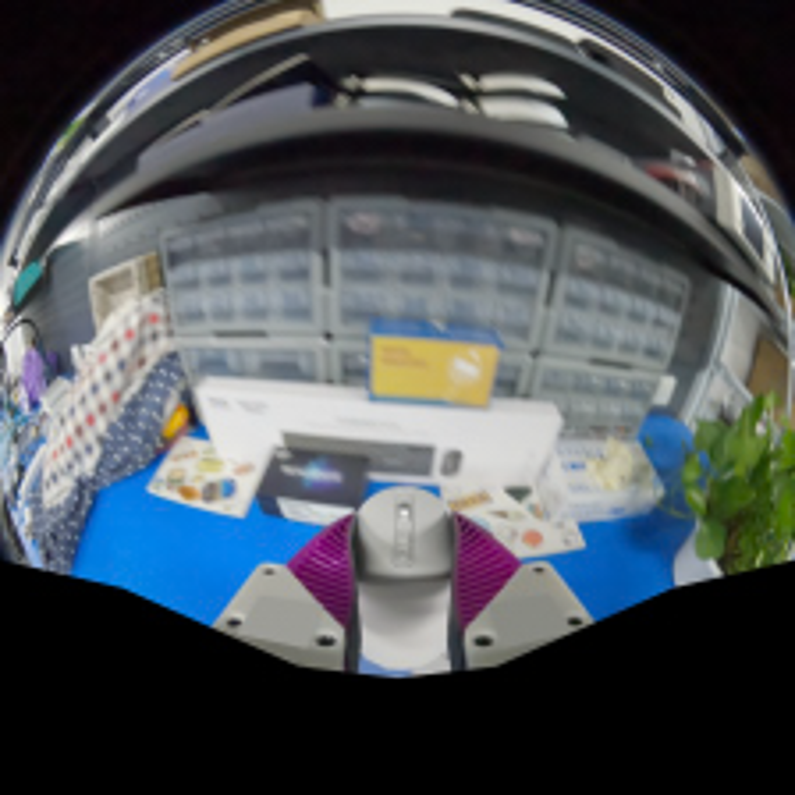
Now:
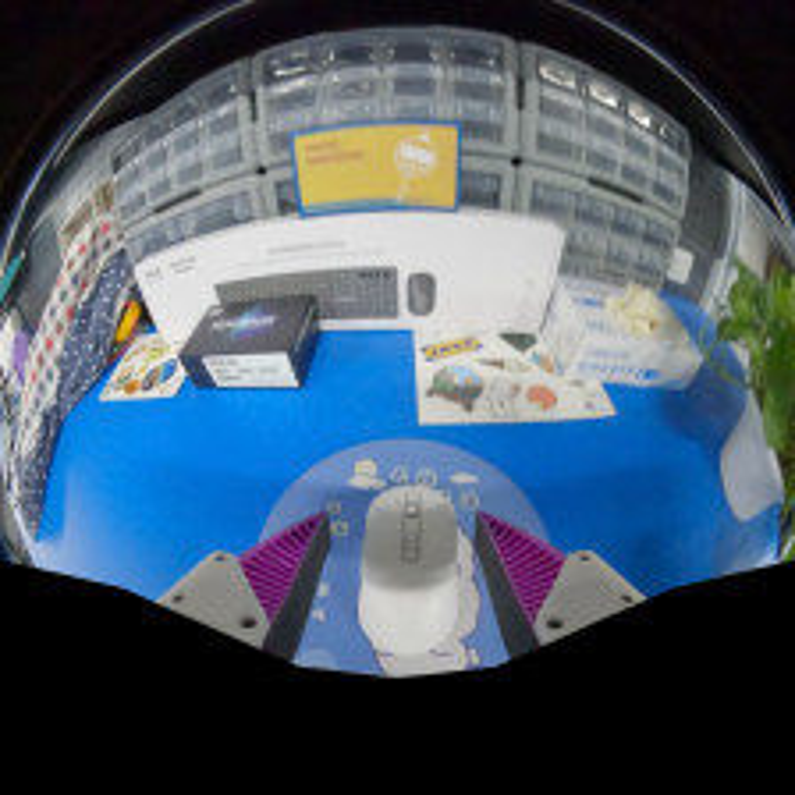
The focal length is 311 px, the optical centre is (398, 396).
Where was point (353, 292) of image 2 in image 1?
[399, 457]
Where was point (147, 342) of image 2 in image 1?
[197, 448]
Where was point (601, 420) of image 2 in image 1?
[574, 552]
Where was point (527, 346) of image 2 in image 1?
[524, 496]
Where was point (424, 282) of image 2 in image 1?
[454, 455]
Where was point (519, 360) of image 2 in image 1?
[518, 510]
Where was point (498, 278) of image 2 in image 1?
[509, 453]
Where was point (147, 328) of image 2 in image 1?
[194, 431]
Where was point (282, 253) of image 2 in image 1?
[348, 423]
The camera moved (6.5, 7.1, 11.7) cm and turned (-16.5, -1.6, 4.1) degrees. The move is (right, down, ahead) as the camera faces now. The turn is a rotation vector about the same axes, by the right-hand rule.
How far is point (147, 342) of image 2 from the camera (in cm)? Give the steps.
In image 1: (197, 448)
Lens distortion: too large to triangulate
Depth by eye ~ 38.4 cm
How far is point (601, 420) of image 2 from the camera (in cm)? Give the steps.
In image 1: (574, 552)
Lens distortion: too large to triangulate
Depth by eye ~ 26.4 cm
